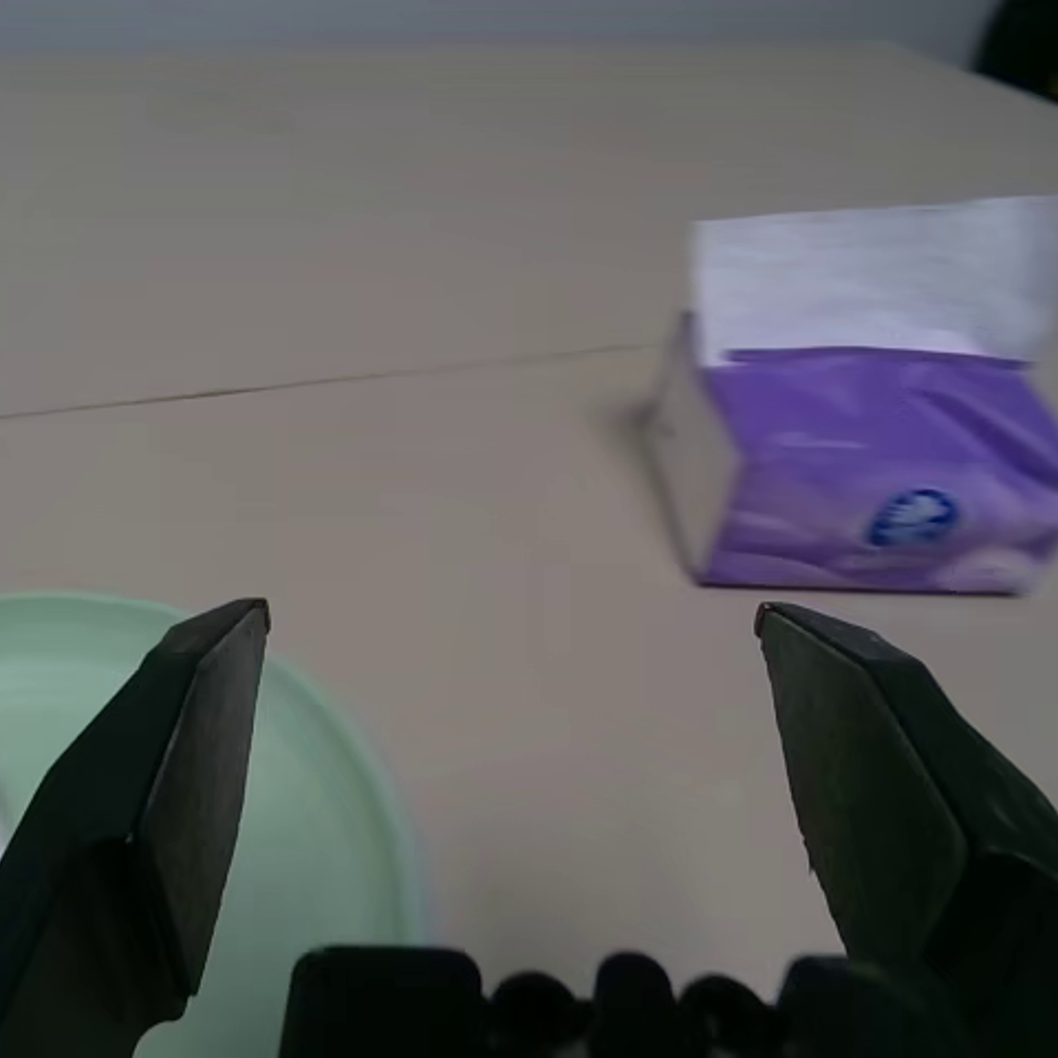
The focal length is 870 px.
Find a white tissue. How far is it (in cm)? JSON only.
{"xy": [962, 276], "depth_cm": 27.7}
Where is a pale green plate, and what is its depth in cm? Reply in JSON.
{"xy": [20, 671], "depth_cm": 23.4}
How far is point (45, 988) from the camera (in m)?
0.065
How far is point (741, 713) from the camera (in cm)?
25.9
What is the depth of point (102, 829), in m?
0.074
